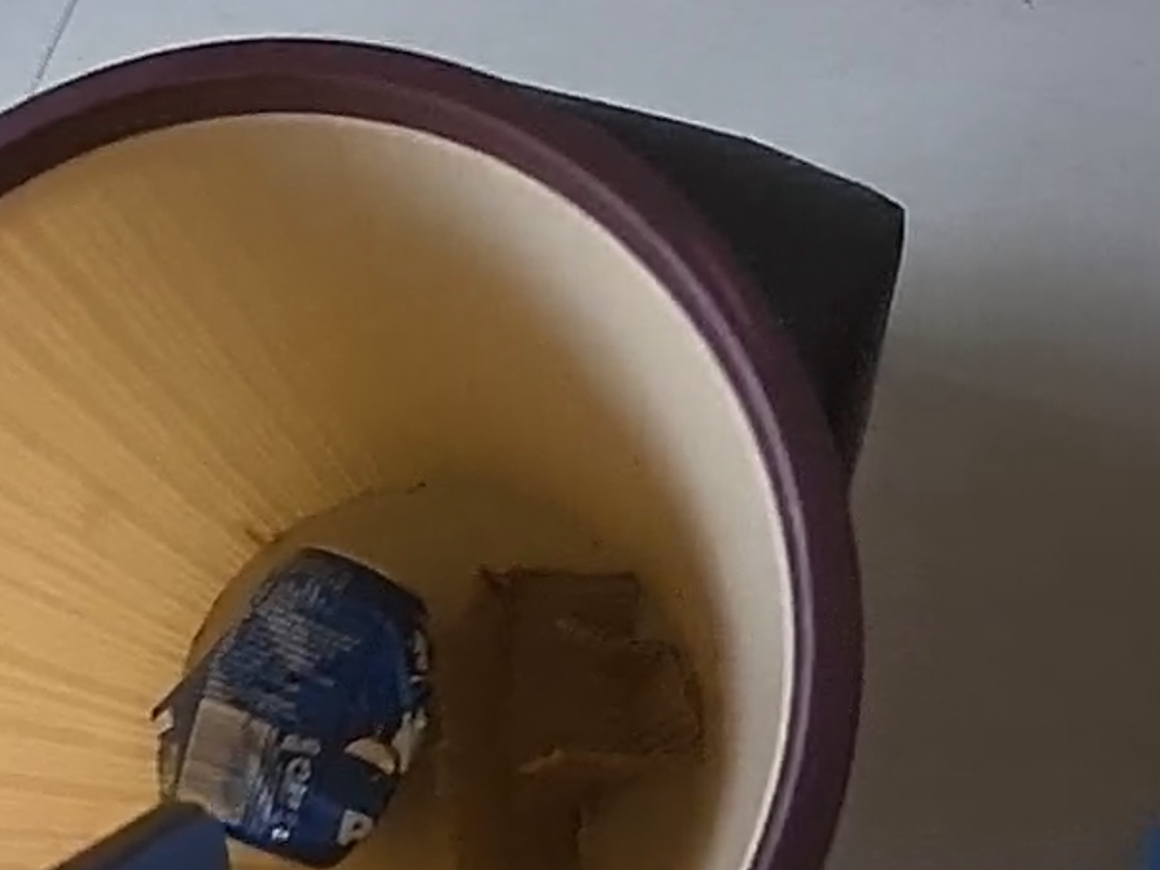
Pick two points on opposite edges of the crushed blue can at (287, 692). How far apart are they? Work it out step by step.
Actual size ≈ 7.8 cm
Edge pixels: (211, 645), (409, 769)
Size in pixels = √((409 - 211)² + (769 - 645)²) = 234 px
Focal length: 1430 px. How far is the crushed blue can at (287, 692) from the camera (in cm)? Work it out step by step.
Depth = focal length · actual size / size in pixels = 1430 · 7.8 / 234 = 47.7 cm
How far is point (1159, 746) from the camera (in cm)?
74.5
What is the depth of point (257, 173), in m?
0.310
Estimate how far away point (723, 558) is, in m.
0.334
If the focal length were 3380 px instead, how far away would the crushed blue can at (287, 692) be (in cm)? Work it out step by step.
Depth = focal length · actual size / size in pixels = 3380 · 7.8 / 234 = 112.7 cm
